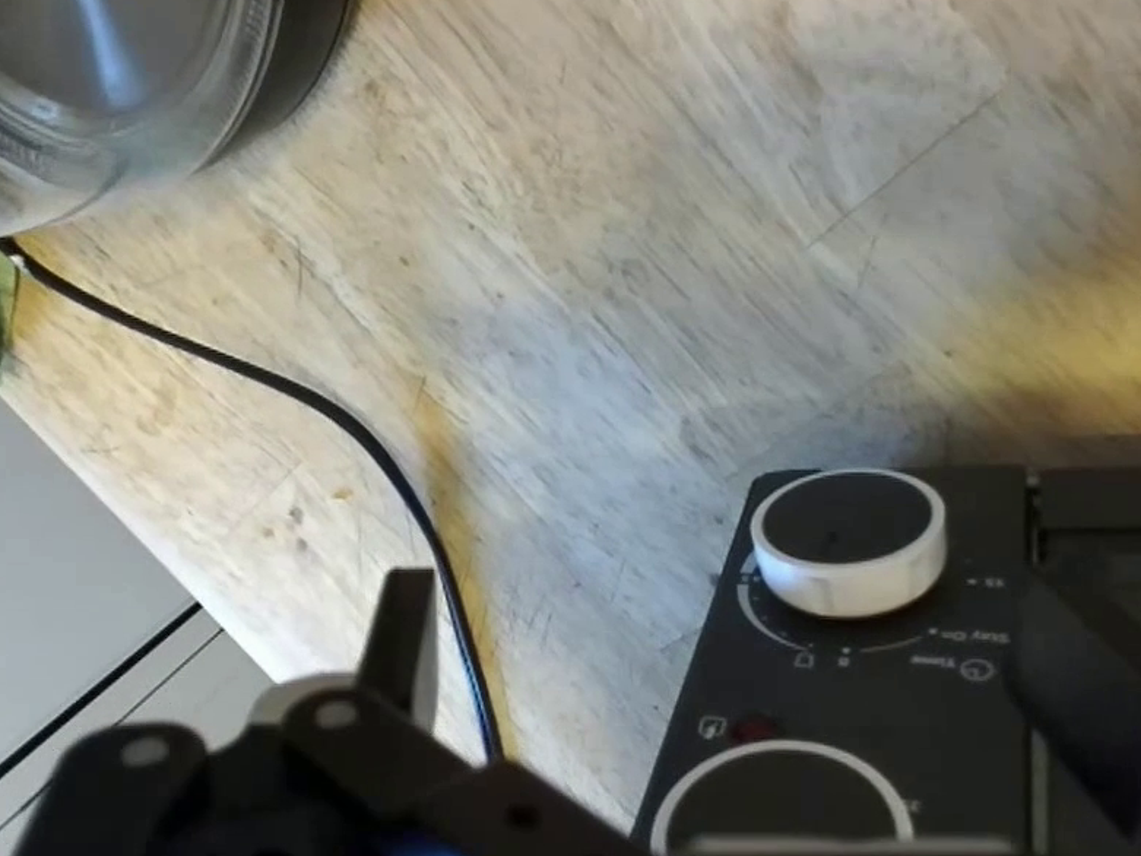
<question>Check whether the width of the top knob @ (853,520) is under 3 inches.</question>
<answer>Yes</answer>
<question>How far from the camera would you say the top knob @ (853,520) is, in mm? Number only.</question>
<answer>237</answer>
